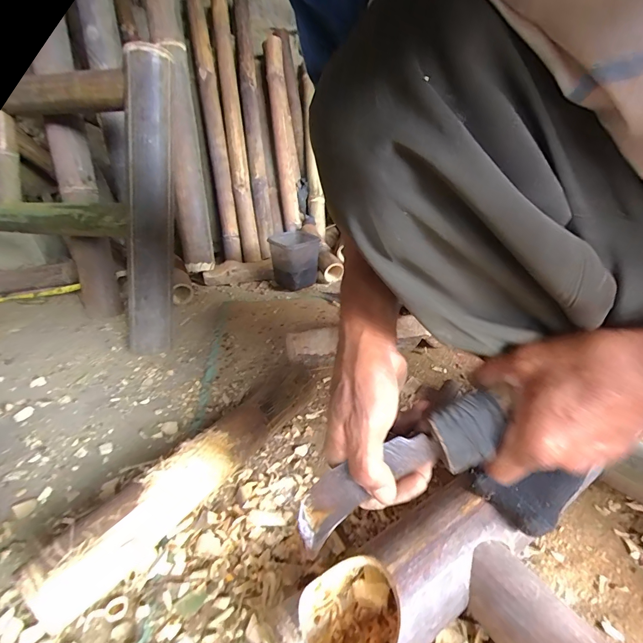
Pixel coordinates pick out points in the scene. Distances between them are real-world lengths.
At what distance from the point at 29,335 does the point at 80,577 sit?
1.965 ft

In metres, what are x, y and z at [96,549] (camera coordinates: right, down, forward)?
(-0.194, 0.197, 0.304)

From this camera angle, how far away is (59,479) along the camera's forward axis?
16.87 inches

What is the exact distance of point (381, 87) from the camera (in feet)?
0.505

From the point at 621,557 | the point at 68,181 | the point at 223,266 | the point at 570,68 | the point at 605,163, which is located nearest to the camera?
the point at 570,68

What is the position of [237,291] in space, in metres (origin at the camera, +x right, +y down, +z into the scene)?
(-0.214, -0.076, 0.899)

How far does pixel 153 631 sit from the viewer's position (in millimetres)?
297

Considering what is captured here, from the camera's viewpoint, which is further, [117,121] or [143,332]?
[117,121]

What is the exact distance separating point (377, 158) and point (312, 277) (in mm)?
734

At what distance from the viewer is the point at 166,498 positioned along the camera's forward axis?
1.156 feet

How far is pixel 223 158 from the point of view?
1.048m

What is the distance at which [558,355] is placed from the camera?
23.6 centimetres

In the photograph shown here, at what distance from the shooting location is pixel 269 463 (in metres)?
0.445

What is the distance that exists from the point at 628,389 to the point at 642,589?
25.1cm

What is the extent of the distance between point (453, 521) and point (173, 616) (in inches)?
10.07

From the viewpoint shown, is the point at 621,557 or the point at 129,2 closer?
the point at 621,557

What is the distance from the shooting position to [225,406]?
0.535 metres

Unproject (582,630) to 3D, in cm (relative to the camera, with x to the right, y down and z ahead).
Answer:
(18.0, 21.3, 24.4)

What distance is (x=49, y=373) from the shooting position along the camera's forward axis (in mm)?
608

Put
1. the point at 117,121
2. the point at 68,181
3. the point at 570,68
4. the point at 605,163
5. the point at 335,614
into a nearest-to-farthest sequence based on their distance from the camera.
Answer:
the point at 570,68
the point at 605,163
the point at 335,614
the point at 68,181
the point at 117,121

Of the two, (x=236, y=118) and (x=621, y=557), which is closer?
(x=621, y=557)

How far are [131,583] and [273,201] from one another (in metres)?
0.981

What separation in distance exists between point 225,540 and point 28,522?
0.729ft
